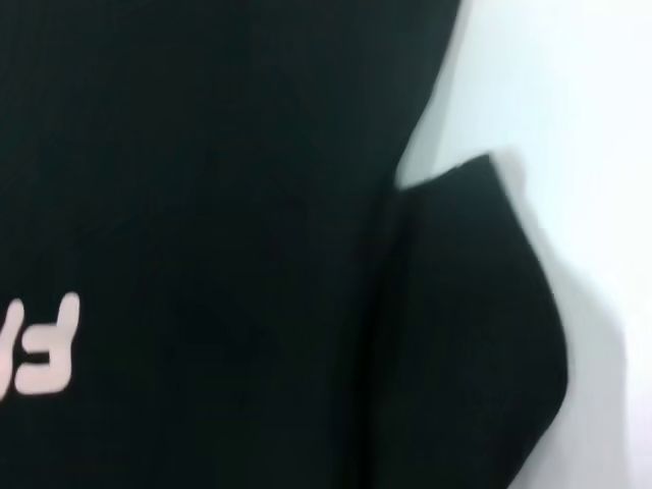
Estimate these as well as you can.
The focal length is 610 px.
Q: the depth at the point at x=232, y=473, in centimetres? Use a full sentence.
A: The camera is separated from the point at x=232, y=473 by 24.5 centimetres.
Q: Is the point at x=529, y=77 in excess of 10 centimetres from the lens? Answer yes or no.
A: yes
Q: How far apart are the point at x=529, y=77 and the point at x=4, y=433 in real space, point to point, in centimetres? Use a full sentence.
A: The distance from the point at x=529, y=77 to the point at x=4, y=433 is 28.6 centimetres.
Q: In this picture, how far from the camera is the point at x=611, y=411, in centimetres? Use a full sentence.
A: The camera is separated from the point at x=611, y=411 by 20.0 centimetres.
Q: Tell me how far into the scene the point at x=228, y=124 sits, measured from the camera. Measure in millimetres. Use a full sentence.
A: The range from the camera to the point at x=228, y=124 is 307 millimetres.
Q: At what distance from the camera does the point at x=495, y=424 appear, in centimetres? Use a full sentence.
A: From the lens, the point at x=495, y=424 is about 21.3 centimetres away.
